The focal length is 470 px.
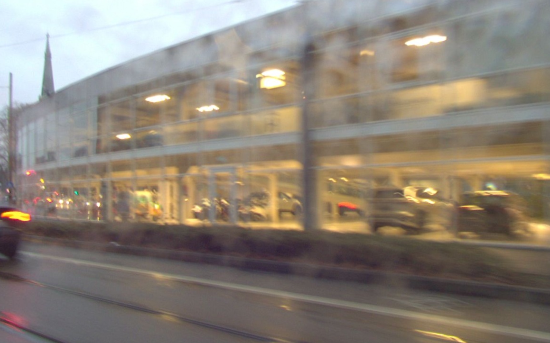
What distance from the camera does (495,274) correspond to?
749 cm

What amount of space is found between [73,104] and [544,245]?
21528 mm

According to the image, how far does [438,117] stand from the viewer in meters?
12.5

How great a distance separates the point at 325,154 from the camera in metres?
15.6

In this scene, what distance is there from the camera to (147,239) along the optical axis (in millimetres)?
12172

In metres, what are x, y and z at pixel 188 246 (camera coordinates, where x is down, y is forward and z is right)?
(1.72, 10.94, -2.05)

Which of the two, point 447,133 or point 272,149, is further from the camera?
point 272,149

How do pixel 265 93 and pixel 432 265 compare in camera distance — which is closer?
pixel 432 265

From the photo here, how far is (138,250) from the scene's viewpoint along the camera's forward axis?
1185 centimetres

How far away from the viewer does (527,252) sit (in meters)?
11.1

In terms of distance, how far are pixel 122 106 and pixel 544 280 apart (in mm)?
19491

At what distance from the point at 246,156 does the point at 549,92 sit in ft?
30.8

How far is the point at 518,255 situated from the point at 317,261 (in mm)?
5025

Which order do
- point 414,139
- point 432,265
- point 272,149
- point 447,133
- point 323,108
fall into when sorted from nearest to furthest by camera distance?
point 432,265
point 447,133
point 414,139
point 323,108
point 272,149

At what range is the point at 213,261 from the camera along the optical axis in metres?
10.1

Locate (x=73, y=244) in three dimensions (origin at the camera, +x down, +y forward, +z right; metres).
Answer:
(2.12, 13.56, -6.04)

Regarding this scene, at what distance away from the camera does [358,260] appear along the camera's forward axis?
343 inches

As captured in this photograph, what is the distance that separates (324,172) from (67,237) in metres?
8.36

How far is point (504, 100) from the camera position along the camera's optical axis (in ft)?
38.3

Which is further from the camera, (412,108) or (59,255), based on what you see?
(412,108)

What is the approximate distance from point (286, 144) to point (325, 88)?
2.32 m

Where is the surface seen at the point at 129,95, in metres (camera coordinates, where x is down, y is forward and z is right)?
(-3.43, 21.45, -6.76)

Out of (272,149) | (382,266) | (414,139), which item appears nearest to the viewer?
(382,266)
